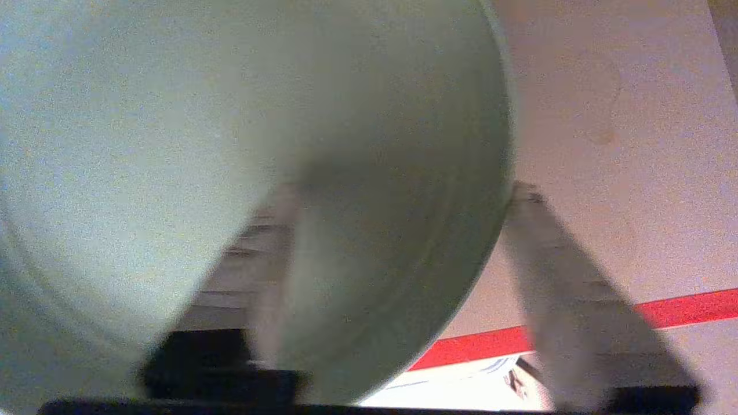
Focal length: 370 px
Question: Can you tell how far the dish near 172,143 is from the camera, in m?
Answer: approximately 0.143 m

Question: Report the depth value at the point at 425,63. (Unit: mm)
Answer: approximately 124 mm

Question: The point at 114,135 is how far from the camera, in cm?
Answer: approximately 14.3 cm

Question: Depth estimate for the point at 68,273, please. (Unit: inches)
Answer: approximately 5.7 in

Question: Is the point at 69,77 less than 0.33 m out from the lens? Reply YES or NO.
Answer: YES

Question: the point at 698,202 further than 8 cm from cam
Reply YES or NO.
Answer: YES

